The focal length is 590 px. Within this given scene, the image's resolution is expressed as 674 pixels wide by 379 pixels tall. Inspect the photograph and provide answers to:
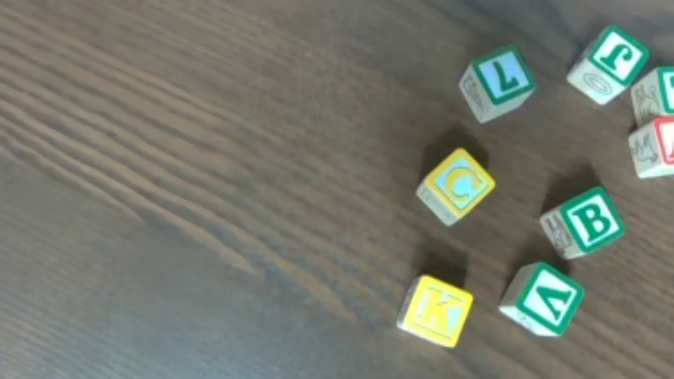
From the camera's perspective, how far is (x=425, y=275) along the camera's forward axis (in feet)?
1.102

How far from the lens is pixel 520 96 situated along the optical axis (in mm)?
332

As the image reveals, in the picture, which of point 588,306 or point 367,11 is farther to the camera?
point 367,11

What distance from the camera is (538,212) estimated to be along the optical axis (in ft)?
1.140

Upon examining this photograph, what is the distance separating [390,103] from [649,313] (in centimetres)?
20.2

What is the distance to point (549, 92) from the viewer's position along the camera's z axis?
0.366m

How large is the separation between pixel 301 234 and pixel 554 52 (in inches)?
7.86

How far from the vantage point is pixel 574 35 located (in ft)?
1.232

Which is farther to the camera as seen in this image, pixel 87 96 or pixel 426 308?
pixel 87 96

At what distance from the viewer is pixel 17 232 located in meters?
0.336

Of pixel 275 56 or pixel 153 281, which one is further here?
pixel 275 56

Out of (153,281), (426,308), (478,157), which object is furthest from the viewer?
(478,157)

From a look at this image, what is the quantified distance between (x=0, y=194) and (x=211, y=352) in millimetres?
149

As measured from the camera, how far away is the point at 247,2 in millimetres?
373

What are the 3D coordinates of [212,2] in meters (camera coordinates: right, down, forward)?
(-0.076, -0.115, 0.372)

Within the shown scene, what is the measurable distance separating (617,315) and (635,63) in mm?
150

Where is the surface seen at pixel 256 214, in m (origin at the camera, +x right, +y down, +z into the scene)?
(-0.046, 0.015, 0.342)

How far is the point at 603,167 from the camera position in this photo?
0.355 metres

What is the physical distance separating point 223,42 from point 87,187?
11.8 cm

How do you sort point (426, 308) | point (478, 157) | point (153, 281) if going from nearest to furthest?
point (426, 308) → point (153, 281) → point (478, 157)

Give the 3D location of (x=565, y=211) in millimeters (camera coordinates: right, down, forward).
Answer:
(128, 12, 319)

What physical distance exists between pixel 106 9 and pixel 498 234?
274 mm

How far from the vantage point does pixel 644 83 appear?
1.155 feet
